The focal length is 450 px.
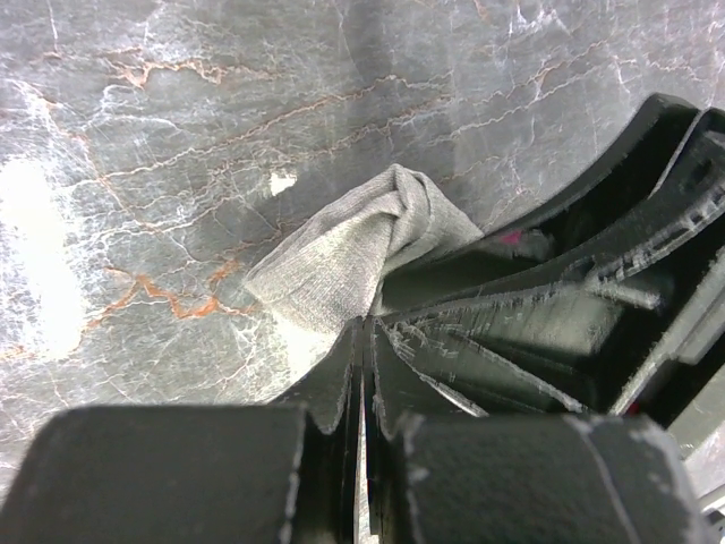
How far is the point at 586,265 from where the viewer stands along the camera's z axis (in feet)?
0.377

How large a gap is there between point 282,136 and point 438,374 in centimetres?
10.2

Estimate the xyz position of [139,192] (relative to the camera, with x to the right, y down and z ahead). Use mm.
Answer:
(-78, -28, 149)

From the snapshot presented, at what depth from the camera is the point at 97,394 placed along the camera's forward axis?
16.4cm

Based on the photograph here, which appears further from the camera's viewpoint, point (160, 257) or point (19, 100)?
point (160, 257)

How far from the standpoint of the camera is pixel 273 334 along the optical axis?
0.187m

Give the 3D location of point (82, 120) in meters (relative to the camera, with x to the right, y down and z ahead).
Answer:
(-0.089, -0.048, 0.137)

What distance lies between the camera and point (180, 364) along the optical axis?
6.84 inches

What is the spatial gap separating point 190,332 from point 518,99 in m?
0.174

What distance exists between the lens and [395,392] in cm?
8.7

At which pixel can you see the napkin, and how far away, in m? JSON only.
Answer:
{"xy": [351, 255], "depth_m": 0.151}

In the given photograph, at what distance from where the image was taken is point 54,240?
0.143 meters

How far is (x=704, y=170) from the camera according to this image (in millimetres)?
97

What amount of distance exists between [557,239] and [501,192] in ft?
0.226

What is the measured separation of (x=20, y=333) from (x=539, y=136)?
22.7 cm

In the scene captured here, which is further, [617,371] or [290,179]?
[290,179]

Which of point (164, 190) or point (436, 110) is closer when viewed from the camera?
point (164, 190)

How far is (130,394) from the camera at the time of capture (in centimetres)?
16.9
